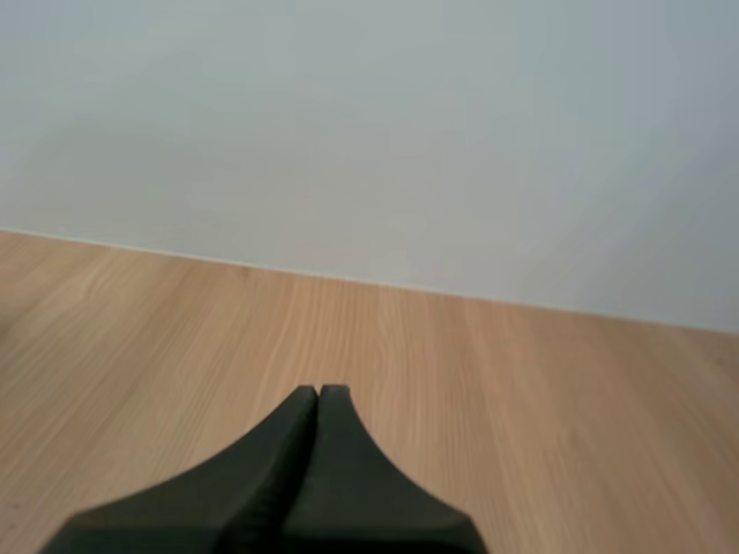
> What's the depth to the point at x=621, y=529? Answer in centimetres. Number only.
25.5
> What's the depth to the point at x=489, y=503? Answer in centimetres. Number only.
25.6
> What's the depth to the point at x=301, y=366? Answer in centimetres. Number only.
33.1
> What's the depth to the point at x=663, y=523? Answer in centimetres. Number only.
26.1
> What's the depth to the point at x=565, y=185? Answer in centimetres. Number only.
38.3
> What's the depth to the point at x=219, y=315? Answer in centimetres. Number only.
36.8
